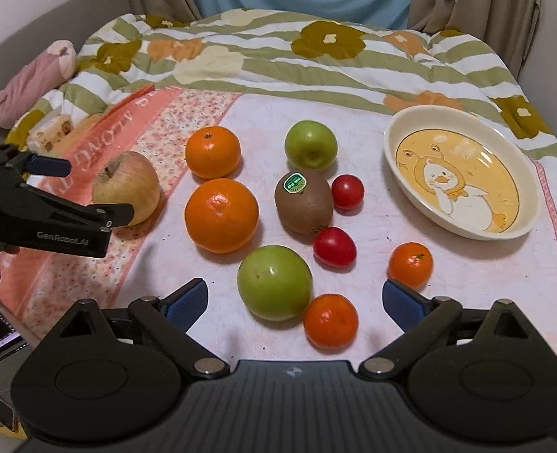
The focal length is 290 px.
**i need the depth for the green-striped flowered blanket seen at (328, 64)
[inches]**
30.2 in

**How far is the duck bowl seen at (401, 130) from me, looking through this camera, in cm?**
30.2 cm

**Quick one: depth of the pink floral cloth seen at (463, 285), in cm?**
21.5 cm

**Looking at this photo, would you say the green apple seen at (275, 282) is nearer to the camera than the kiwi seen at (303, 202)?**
yep

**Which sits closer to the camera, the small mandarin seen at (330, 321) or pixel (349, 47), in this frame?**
the small mandarin seen at (330, 321)

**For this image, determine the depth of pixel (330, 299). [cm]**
19.1 cm

